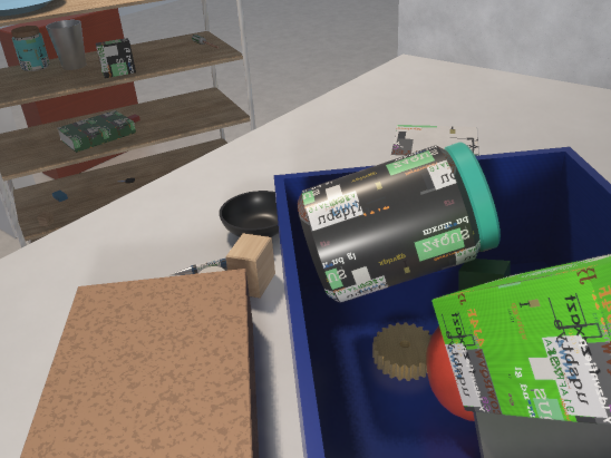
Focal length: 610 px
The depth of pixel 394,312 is 54.1cm.
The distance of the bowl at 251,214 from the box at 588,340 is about 45.6cm.
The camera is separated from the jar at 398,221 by 41.7cm.
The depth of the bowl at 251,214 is 68.9cm.
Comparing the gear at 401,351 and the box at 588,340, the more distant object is the gear.
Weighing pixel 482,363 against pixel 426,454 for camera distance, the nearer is pixel 482,363.
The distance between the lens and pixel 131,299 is 48.8cm.
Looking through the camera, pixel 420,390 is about 46.5cm away.
